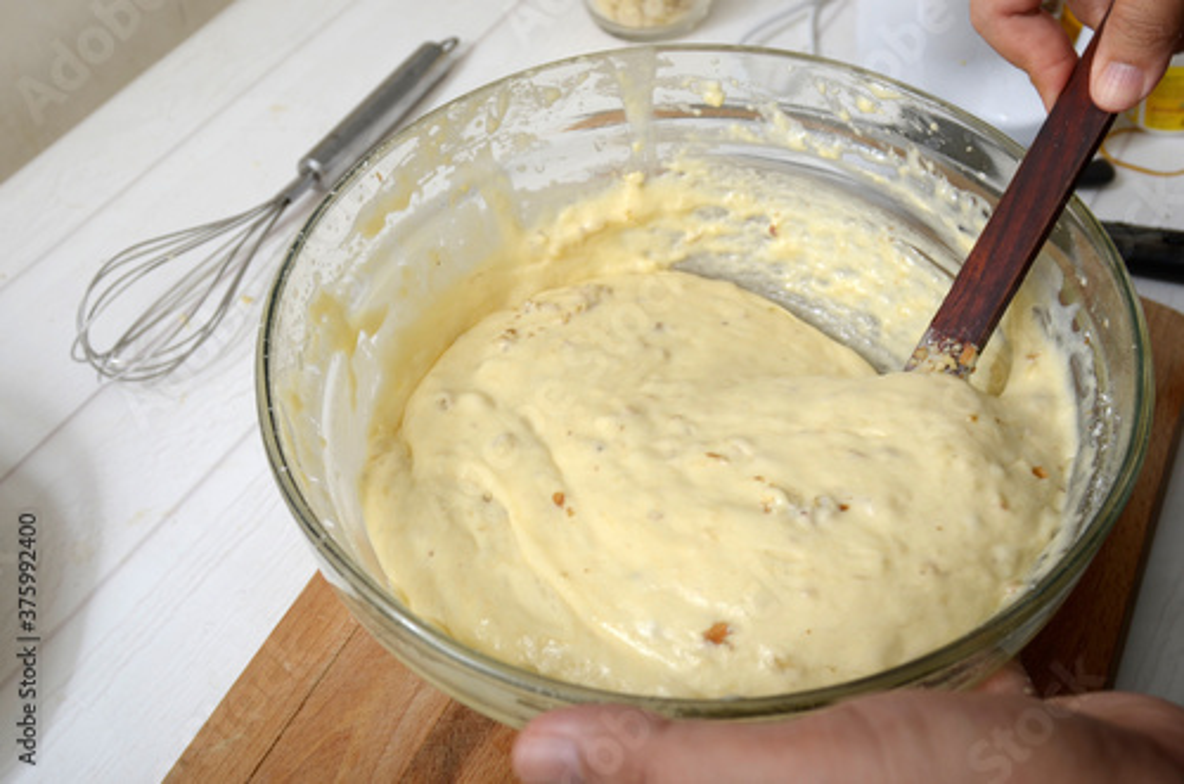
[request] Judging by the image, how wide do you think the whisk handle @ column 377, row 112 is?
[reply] 0.7 inches.
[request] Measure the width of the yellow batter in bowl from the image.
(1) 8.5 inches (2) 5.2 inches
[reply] 1
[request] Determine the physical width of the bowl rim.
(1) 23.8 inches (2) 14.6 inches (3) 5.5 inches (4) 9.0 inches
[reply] 4
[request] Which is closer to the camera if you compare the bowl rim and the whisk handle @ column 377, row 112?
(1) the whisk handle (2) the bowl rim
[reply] 2
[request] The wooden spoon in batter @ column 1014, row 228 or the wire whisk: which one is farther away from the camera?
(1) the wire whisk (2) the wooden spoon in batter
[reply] 1
